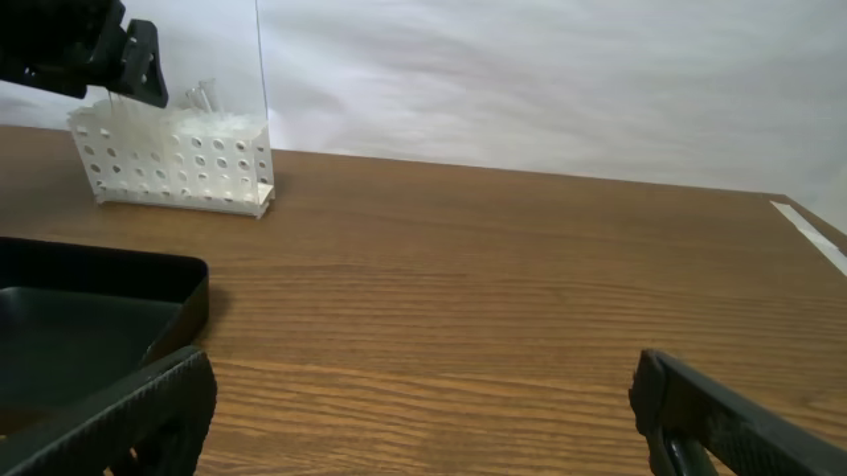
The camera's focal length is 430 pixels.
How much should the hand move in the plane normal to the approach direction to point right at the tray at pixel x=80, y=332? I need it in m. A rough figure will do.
left 0.25 m, then down 0.13 m

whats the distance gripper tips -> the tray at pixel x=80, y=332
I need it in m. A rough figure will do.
0.33 m

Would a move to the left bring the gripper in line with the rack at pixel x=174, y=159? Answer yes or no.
yes

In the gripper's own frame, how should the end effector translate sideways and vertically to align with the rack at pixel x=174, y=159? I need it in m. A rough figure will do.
left 0.25 m, then down 0.06 m

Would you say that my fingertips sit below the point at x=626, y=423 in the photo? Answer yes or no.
no

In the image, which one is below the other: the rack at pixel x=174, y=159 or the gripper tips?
the gripper tips

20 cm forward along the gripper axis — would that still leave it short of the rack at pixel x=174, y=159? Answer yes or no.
yes

